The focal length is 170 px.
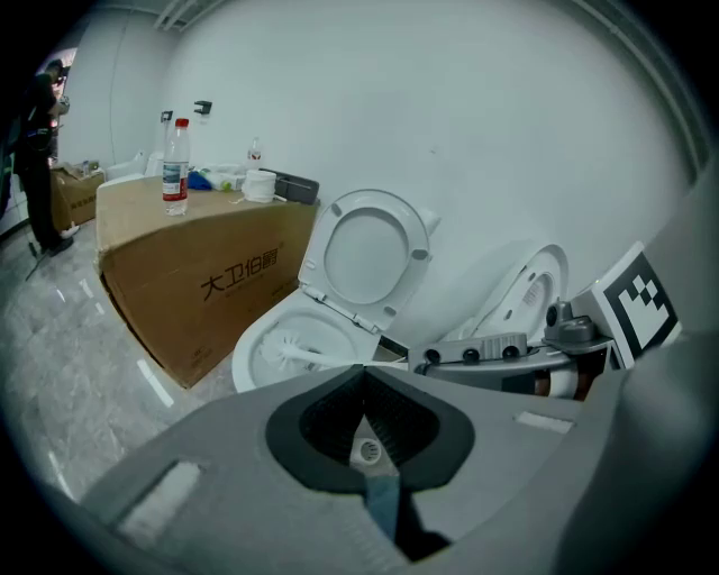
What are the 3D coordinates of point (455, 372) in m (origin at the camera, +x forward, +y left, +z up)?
(0.103, -0.066, -0.061)

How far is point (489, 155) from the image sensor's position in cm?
47.1

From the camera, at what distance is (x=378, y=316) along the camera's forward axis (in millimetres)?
542

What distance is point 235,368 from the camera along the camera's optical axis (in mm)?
322

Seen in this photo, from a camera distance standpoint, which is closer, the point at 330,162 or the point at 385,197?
the point at 385,197

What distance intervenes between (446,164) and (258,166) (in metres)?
0.886

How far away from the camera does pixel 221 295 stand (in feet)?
1.560

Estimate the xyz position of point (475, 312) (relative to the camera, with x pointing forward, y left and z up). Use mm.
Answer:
(759, -579, -140)

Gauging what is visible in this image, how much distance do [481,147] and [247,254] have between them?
3.149ft

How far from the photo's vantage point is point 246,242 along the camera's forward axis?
482 millimetres

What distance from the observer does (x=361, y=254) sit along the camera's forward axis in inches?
19.74

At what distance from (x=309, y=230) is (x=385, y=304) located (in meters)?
0.570

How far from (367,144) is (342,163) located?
0.140 metres

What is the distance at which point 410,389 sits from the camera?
7.1cm

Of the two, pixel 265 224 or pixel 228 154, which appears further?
pixel 228 154

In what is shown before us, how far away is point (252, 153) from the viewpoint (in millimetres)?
625

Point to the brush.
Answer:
(287, 352)

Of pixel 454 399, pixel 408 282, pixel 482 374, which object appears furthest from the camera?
pixel 408 282
